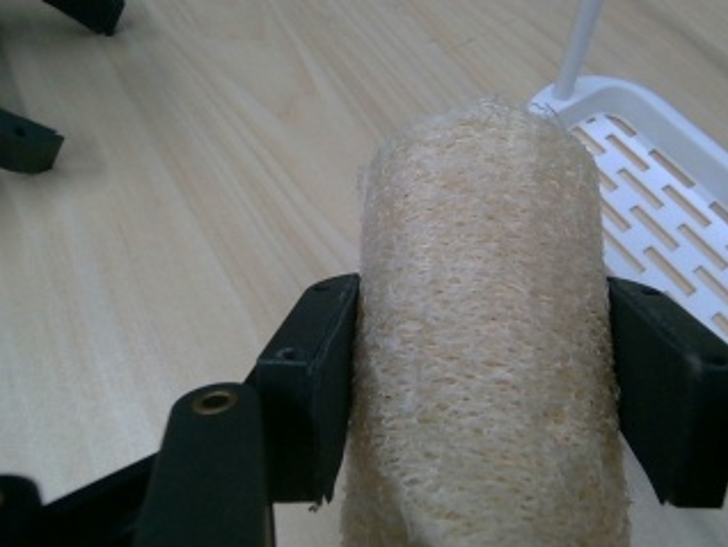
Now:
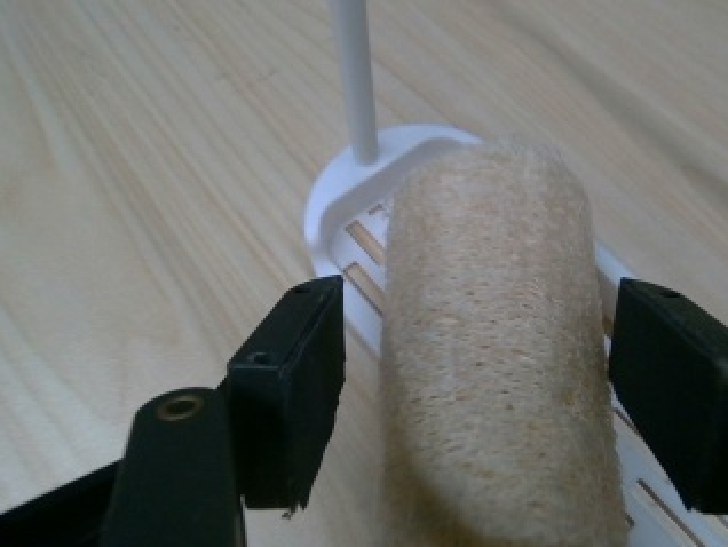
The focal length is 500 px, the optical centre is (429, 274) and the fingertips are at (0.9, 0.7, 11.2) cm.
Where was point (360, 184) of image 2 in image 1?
[559, 112]
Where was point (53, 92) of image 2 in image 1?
[311, 44]
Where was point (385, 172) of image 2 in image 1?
[575, 107]
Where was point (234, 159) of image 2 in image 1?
[447, 97]
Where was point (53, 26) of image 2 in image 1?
[306, 0]
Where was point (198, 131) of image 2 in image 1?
[418, 77]
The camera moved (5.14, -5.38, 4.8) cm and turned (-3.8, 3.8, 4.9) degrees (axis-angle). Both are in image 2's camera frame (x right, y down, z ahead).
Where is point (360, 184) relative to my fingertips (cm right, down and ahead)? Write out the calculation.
Match in image 1: (559, 112)
Lens distortion: small
Corrected for the turn = (559, 112) rotated by (3.8, -3.8, -4.9) degrees = (511, 68)
Parallax in x = 511 - 360 = 151 px
Pixels from centre = 511 - 429 = 82 px
Depth = (focal length * move right - pixels from centre * move ahead) / parallax = (500 * 5.14 - 82 * 4.8) / 151 = (2570 - 393.6) / 151 = 2176.4 / 151 = 14.4 cm
Right of the camera = (x - centre x) * depth / focal length = (360 - 429) * 14.4 / 500 = -2.0 cm
Down from the camera = (y - centre y) * depth / focal length = (184 - 274) * 14.4 / 500 = -2.6 cm
From the fingertips = (right, down, depth) - fingertips = (-2.0, -2.6, 14.4) - (0.9, 0.7, 11.2) = (-2.9, -3.3, 3.2) cm
Between the fingers? no
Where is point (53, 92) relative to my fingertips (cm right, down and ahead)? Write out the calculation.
Match in image 1: (311, 44)
Lens distortion: small
Corrected for the turn = (311, 44) rotated by (3.8, -3.8, -4.9) degrees = (249, 11)
Parallax in x = 249 - 53 = 196 px
Pixels from centre = 249 - 429 = -180 px
Depth = (focal length * move right - pixels from centre * move ahead) / parallax = (500 * 5.14 - (-180) * 4.8) / 196 = (2570 - (-864)) / 196 = 3434 / 196 = 17.5 cm
Right of the camera = (x - centre x) * depth / focal length = (53 - 429) * 17.5 / 500 = -13.2 cm
Down from the camera = (y - centre y) * depth / focal length = (92 - 274) * 17.5 / 500 = -6.4 cm
From the fingertips = (right, down, depth) - fingertips = (-13.2, -6.4, 17.5) - (0.9, 0.7, 11.2) = (-14.1, -7.1, 6.3) cm
Between the fingers? no
